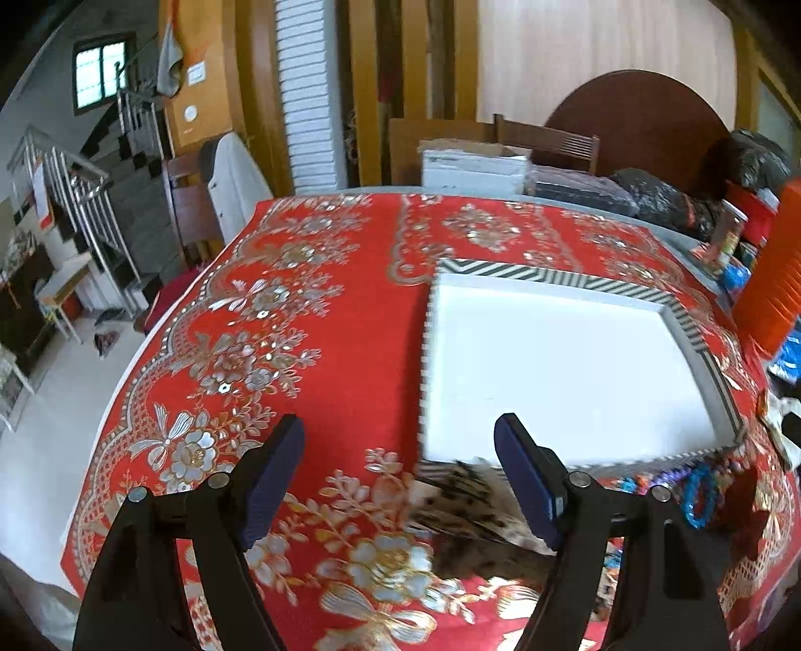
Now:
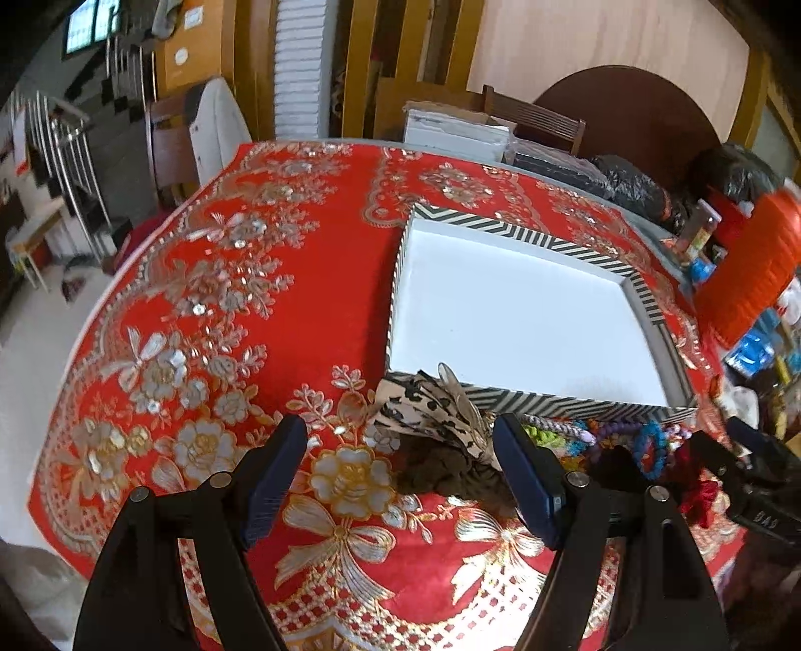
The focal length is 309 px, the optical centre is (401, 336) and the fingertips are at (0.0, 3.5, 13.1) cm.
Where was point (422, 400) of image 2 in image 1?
[460, 497]
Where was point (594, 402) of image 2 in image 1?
[644, 462]
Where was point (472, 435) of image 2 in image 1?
[513, 525]
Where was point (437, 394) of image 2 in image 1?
[475, 488]
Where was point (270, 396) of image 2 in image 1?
[302, 483]
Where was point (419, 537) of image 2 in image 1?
[460, 618]
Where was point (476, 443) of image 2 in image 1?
[518, 532]
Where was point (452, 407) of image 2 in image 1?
[491, 499]
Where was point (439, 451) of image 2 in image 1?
[480, 543]
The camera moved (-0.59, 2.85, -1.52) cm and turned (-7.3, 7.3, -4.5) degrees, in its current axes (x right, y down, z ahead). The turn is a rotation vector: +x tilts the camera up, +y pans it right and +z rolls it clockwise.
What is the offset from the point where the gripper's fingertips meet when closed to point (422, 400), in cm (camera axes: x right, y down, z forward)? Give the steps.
Same point in image 1: (460, 497)
Lens distortion: too large to triangulate
Depth ≈ 15.8 cm
Right of the camera = (x − centre x) × depth / focal length = (422 − 401) × 15.8 / 309 = 1.1 cm
Down from the camera = (y − centre y) × depth / focal length = (400 − 336) × 15.8 / 309 = 3.3 cm
From the fingertips = (right, down, depth) − fingertips = (1.1, 3.3, 15.8) − (0.0, 3.5, 13.1) = (1.1, -0.2, 2.7) cm
Is that point where the fingertips would close? no
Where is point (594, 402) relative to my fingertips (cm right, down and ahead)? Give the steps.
Same point in image 1: (644, 462)
Lens distortion: too large to triangulate
Depth ≈ 19.5 cm
Right of the camera ≈ 14.6 cm
Down from the camera ≈ 5.0 cm
From the fingertips = (right, down, depth) − fingertips = (14.6, 5.0, 19.5) − (0.0, 3.5, 13.1) = (14.6, 1.5, 6.4) cm
Is that point where the fingertips would close? no
